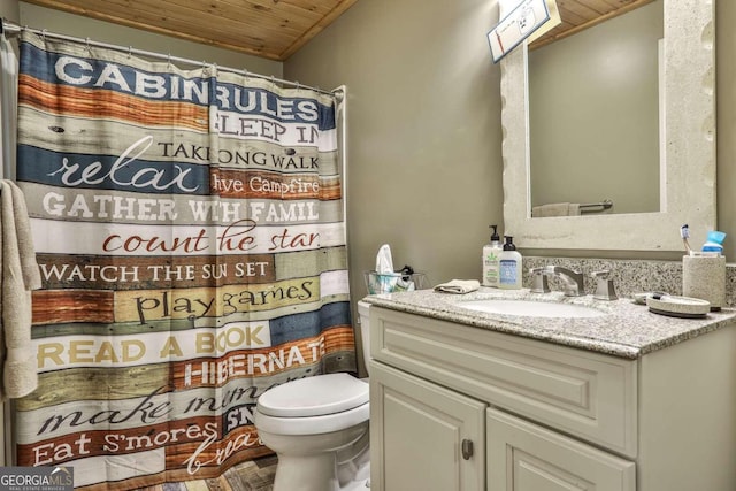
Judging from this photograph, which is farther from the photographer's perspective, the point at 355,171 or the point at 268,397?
the point at 355,171

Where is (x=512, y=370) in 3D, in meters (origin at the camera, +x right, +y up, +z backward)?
(0.30, -0.26, -0.87)

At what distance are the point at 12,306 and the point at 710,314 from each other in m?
1.82

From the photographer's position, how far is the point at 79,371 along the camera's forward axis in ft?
5.65

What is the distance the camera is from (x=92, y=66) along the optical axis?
1.74 m

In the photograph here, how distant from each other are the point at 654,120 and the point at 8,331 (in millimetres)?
1942

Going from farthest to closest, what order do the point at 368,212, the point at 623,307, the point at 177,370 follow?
the point at 368,212
the point at 177,370
the point at 623,307

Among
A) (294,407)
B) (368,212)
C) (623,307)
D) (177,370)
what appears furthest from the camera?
(368,212)

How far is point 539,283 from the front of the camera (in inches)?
51.5

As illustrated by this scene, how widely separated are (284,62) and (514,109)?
7.10ft

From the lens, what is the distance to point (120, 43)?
2553 mm

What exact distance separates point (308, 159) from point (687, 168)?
168 centimetres

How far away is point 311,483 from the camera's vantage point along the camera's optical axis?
1.58 metres

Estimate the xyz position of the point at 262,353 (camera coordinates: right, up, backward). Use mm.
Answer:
(-533, -547, -2104)

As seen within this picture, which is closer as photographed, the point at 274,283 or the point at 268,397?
the point at 268,397

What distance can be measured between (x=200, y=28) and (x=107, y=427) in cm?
230

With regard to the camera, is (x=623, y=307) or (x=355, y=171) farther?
(x=355, y=171)

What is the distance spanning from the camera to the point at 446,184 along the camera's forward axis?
5.77 ft

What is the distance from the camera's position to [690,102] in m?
1.06

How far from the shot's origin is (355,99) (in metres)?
2.29

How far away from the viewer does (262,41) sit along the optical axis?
2.81 m

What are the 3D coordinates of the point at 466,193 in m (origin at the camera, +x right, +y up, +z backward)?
(0.40, 0.21, -1.68)

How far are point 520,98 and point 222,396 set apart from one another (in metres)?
1.81
